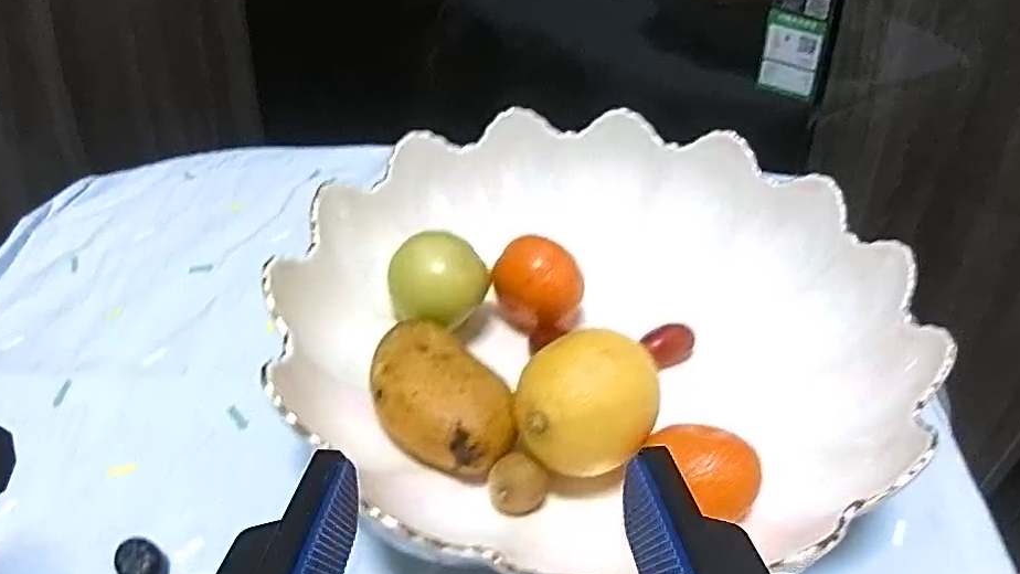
What's the minimum gripper opening that fits around the brown oblong fruit at (442, 401)?
Answer:
4.6 cm
Along the viewing direction, how far away is the orange at (712, 467)?
Answer:
22.0 cm
the lemon at (587, 401) vs the red grape at (670, 343), which is further away
Answer:
The red grape
Which is closer to where the photo was taken from, the brown oblong fruit at (442, 401) or the green fruit at (438, 279)?
Answer:
The brown oblong fruit
What's the depth of the scalloped white bowl at (867, 299) in this frame?
Answer:
28.4 cm
Test: the lemon at (587, 401) width greater than 7 cm? Reply YES or NO.
Answer:
NO
